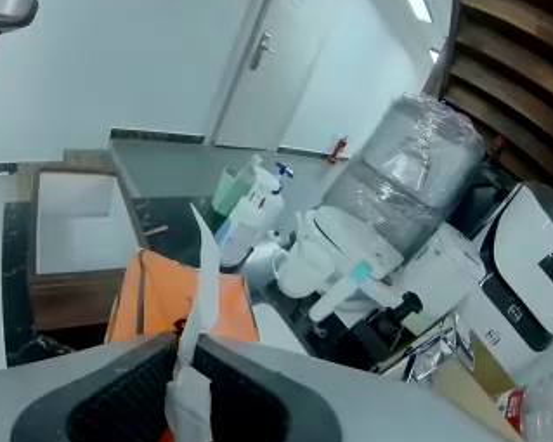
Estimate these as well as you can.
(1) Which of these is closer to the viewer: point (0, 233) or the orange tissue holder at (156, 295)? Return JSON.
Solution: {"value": "orange tissue holder at (156, 295)"}
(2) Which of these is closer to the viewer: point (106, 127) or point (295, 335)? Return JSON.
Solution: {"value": "point (295, 335)"}
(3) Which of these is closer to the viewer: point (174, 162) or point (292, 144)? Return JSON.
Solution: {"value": "point (174, 162)"}
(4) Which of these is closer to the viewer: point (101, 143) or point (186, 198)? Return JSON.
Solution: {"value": "point (186, 198)"}
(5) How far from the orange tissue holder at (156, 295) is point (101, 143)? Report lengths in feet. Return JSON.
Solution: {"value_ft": 6.7}
